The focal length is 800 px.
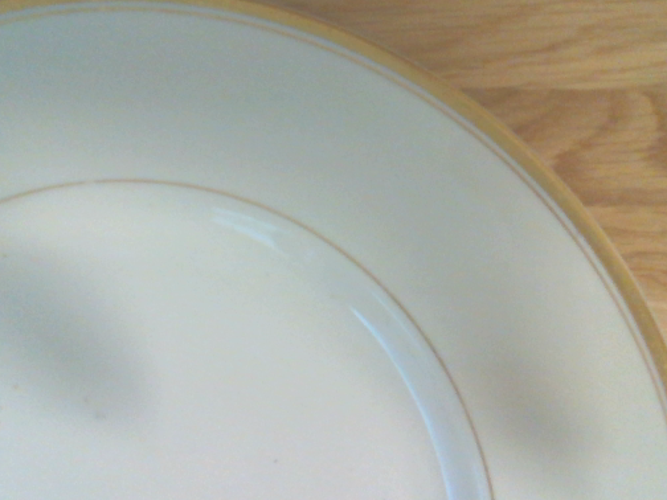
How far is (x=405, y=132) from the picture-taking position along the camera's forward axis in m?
0.176

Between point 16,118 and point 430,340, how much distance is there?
10.8 cm

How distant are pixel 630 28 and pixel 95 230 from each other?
140mm

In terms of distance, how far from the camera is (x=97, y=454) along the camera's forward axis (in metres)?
0.190

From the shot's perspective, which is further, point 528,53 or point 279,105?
point 528,53

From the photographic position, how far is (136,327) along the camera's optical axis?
0.628 ft

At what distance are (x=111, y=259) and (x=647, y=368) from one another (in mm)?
122

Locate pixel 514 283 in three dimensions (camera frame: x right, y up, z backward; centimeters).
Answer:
(3.9, -0.7, -17.6)

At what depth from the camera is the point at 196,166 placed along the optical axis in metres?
0.187

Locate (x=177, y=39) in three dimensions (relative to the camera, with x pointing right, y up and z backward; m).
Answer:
(-0.034, 0.047, -0.176)

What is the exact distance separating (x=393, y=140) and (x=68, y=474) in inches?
4.29

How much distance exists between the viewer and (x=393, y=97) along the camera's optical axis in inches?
6.83

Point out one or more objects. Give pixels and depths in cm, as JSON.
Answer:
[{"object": "empty plate", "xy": [277, 160], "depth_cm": 18.4}]

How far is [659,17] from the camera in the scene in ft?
0.659

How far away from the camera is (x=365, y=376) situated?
19.1 cm

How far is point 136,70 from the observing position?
18.0cm

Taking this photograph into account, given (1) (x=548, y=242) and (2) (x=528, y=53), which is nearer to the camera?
(1) (x=548, y=242)
